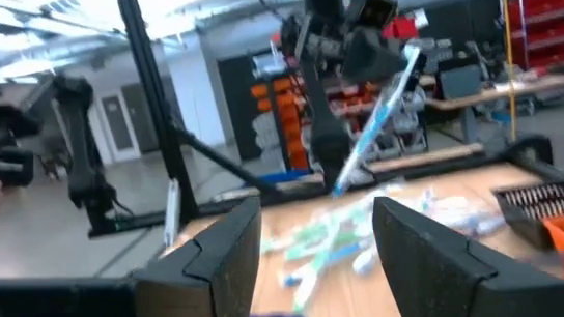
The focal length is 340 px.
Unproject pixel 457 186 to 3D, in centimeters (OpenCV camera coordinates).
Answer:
(34.1, 5.5, 64.7)

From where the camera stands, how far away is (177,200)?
2.535 ft

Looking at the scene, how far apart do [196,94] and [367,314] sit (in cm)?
509.2

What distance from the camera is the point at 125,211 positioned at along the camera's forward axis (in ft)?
2.924

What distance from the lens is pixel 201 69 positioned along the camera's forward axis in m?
5.049

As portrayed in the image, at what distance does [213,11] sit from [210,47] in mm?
502

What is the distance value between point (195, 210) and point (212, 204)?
0.155 feet

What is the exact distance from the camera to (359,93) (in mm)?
2343

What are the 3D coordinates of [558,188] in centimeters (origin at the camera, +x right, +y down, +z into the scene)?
(38.1, 4.1, 45.7)

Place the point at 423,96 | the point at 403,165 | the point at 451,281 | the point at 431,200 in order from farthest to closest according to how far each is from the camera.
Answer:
the point at 423,96, the point at 403,165, the point at 431,200, the point at 451,281

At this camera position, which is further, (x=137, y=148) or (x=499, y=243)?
(x=137, y=148)

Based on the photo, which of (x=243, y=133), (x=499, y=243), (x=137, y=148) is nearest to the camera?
(x=499, y=243)

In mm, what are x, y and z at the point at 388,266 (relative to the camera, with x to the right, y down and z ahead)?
(30, 30, 93)

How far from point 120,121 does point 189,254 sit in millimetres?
5384

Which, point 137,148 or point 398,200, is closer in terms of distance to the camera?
point 398,200

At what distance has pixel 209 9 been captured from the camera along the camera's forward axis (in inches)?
191.99

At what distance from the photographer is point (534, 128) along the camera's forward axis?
3.674 meters

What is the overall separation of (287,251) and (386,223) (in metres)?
0.478

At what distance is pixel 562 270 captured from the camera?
0.898ft

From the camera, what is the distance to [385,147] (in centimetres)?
235.5

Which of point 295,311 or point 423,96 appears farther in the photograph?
point 423,96

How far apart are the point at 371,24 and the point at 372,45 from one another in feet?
0.228

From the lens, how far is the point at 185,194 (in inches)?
31.35
